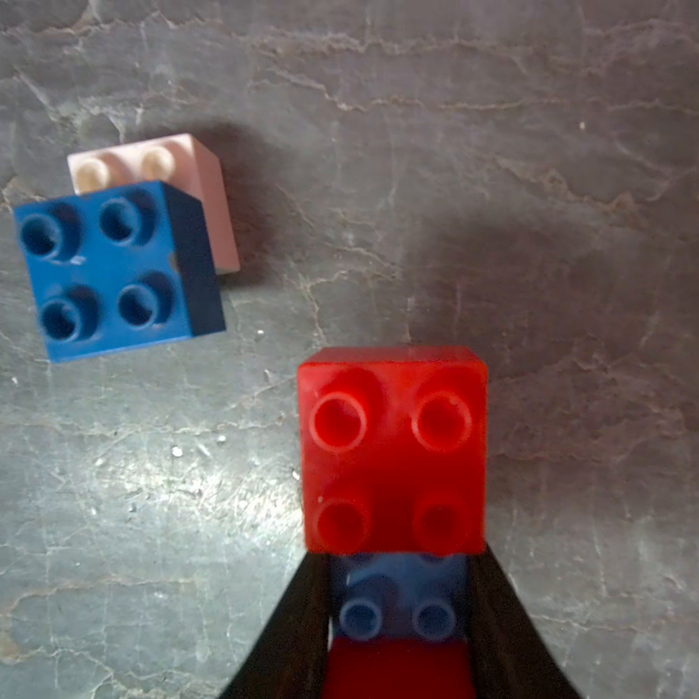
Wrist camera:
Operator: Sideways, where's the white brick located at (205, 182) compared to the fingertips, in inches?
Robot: left 1.9 in
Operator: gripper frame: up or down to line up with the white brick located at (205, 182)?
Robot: up
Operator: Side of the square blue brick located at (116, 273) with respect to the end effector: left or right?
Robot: left
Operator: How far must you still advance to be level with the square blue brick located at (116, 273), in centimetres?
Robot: 1.8 cm
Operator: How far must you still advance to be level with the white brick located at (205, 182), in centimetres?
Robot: 4.8 cm
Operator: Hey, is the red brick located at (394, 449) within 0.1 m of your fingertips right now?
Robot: yes
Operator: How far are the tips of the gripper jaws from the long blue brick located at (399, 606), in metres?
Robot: 0.014 m
